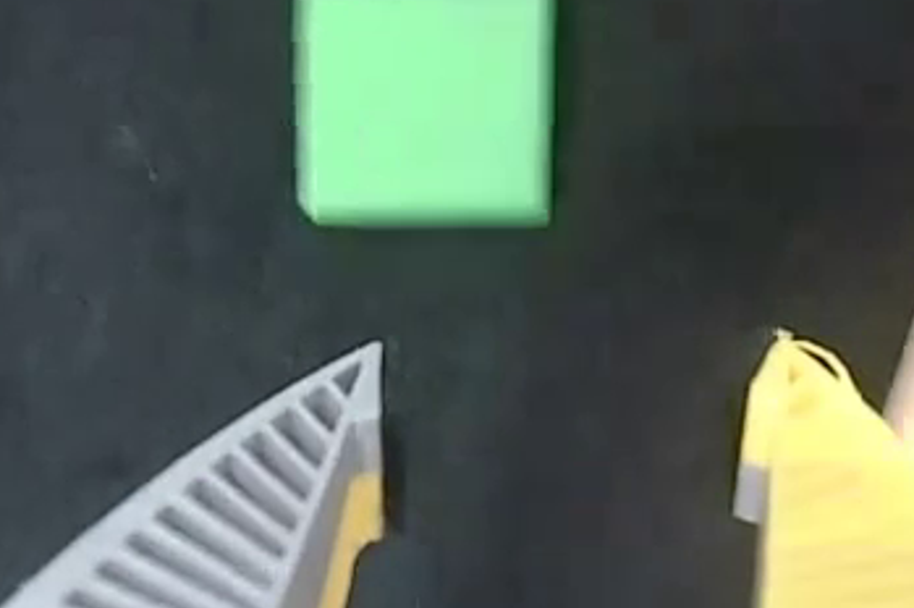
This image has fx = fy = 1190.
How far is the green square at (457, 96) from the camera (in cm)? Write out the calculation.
True size ≈ 3.7 cm
Opposite edges: (294, 96), (553, 96)
Size in pixels = 553 - 294 = 259 px
Distance = focal length · true size / size in pixels = 1190 · 3.7 / 259 = 17.0 cm
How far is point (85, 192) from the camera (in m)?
0.18
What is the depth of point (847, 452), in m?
0.11
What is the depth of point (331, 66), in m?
0.17
